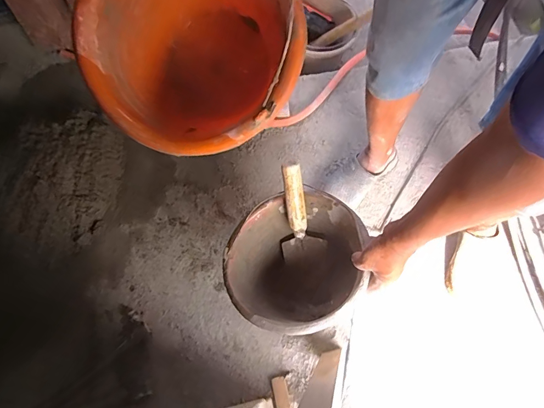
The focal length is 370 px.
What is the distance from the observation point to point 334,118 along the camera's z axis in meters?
1.037

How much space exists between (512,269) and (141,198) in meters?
0.930

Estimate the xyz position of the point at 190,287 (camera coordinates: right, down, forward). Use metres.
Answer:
(-0.190, 0.202, 0.890)

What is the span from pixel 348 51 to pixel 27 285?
3.704 feet

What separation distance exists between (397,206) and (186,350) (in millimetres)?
602

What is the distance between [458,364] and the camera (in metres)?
0.930

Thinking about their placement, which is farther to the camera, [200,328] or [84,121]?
[84,121]

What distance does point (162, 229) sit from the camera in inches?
37.86

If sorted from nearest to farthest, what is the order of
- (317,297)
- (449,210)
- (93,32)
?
(449,210), (93,32), (317,297)

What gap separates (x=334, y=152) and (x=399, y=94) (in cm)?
33.8

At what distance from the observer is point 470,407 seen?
0.897 metres

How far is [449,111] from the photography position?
99.9 cm

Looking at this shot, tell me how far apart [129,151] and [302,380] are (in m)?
0.736

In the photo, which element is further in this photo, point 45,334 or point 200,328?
point 45,334

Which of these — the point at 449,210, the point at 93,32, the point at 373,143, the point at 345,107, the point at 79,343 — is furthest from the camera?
the point at 345,107

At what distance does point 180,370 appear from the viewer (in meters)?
0.810

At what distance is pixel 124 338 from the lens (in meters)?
0.843

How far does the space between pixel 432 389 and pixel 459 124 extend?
0.729 m

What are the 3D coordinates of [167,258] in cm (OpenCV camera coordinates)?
(-25.1, 13.7, 92.8)

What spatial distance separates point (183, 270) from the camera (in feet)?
2.981

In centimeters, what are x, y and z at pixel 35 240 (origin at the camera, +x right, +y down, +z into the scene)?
(-53.5, 8.9, 89.8)

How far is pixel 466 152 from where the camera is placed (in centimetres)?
38.2

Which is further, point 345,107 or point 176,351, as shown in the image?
point 345,107
